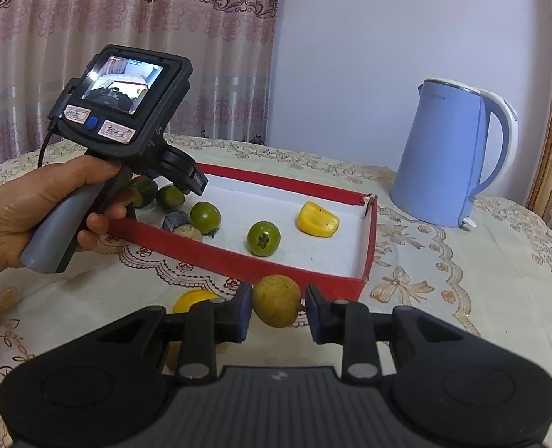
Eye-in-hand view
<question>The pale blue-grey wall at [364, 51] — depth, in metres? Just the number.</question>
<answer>1.004</answer>
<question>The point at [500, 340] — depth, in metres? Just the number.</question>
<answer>0.198</answer>
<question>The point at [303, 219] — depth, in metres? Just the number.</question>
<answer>0.334</answer>
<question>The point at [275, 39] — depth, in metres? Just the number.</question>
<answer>1.213</answer>
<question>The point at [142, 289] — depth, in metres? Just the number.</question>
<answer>0.230</answer>
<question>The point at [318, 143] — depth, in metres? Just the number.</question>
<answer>1.291</answer>
